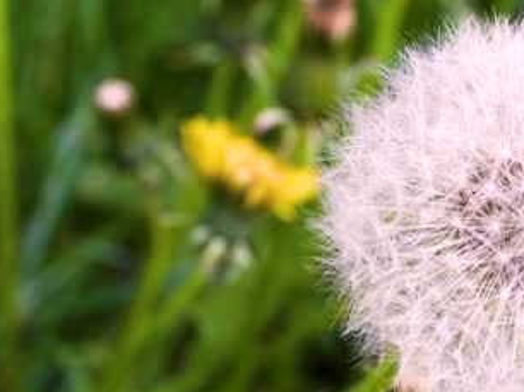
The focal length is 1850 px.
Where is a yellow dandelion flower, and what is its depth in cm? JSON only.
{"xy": [247, 166], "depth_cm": 33.8}
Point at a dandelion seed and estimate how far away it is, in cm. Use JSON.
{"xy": [514, 225], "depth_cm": 23.3}
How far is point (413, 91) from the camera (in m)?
0.235
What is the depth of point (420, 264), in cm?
22.9
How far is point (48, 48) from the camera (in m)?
0.436
